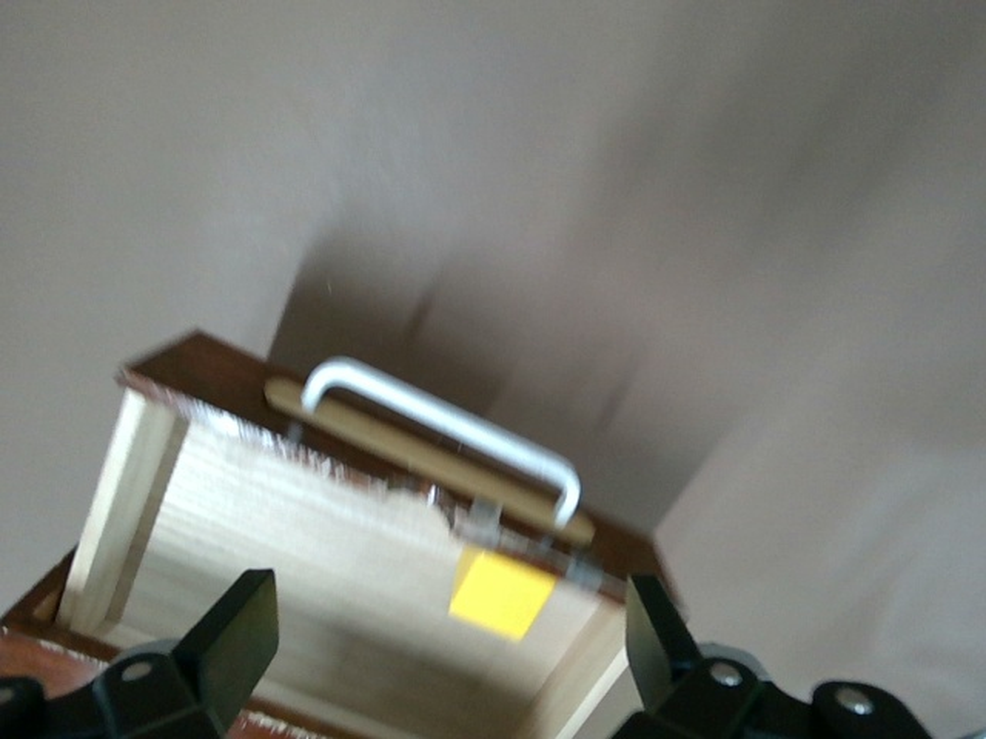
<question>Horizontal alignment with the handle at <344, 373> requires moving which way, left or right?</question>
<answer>Left</answer>
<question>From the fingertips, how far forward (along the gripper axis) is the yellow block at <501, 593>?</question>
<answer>About 17.6 cm</answer>
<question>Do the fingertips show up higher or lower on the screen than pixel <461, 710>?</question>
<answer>Higher</answer>
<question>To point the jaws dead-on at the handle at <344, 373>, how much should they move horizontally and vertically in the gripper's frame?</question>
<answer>Left 6.9 cm, up 4.1 cm</answer>
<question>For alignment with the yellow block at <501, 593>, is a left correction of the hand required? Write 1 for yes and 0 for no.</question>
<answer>0</answer>
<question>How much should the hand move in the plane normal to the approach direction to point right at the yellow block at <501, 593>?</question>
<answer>Right 1.5 cm, down 9.1 cm</answer>
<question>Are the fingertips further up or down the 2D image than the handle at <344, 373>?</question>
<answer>Down</answer>
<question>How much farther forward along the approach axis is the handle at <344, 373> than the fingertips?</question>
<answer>About 15.9 cm</answer>
